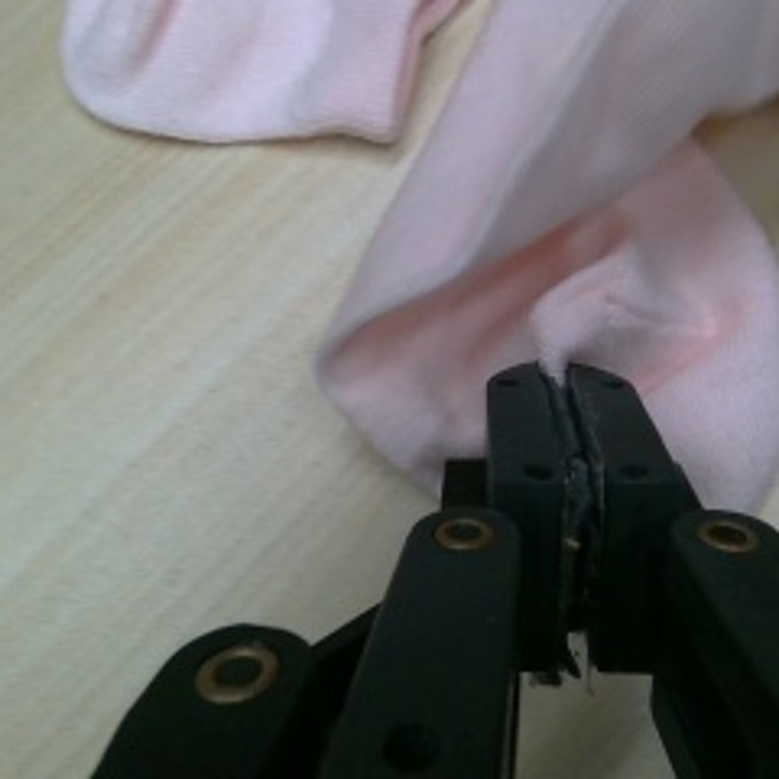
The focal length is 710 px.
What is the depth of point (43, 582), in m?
0.112
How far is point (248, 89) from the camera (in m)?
0.134
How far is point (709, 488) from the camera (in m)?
0.094
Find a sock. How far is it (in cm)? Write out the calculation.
Location: (219, 73)
Endpoints: (66, 71), (413, 71)
Size in the image = 413 - 66 = 347 px
Physical size ~ 6.8 cm
Depth = focal length * physical size / size in the image = 710 * 6.8 / 347 = 13.9 cm
